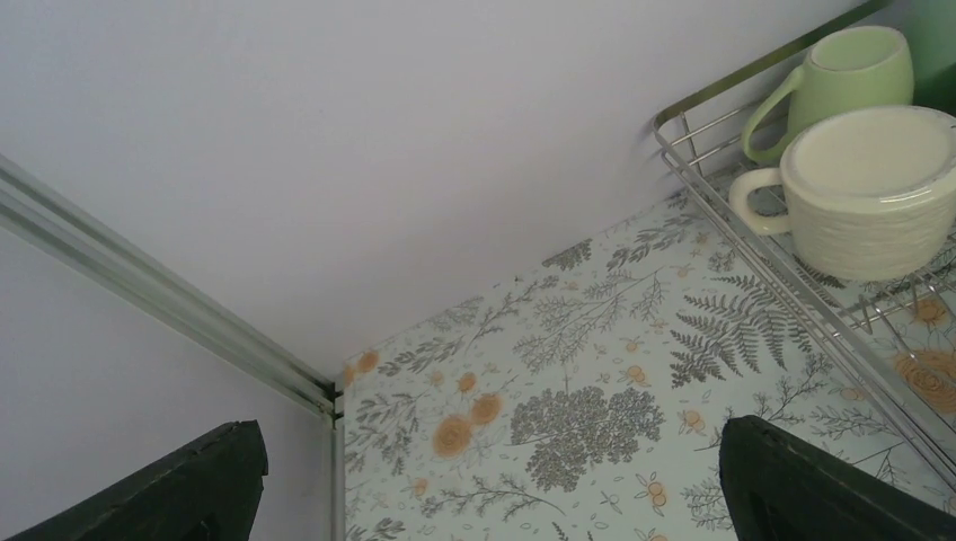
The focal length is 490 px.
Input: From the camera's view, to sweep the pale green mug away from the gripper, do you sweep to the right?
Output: yes
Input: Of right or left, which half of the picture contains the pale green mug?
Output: right
